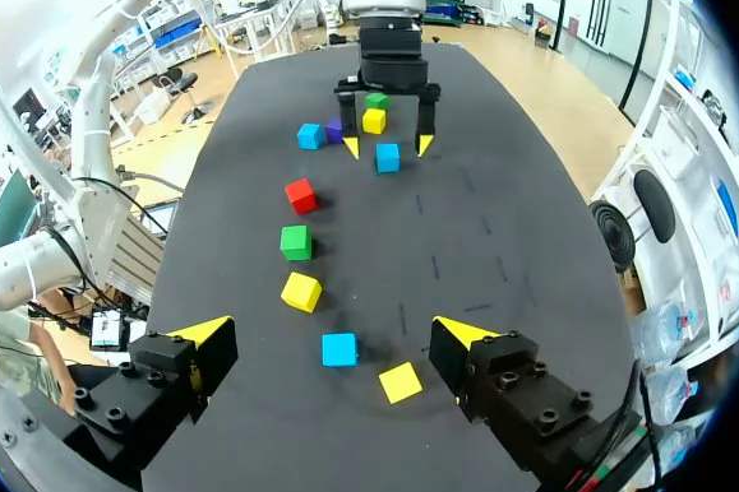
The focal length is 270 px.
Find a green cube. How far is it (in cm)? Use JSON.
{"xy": [296, 238], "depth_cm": 30.2}
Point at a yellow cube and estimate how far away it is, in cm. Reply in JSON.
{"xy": [301, 292], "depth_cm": 26.5}
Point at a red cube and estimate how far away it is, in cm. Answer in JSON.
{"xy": [299, 191], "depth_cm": 34.0}
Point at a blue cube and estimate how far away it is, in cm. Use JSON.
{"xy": [338, 344], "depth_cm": 23.2}
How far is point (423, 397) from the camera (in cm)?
21.9
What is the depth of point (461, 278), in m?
0.28
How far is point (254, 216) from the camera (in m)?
0.37
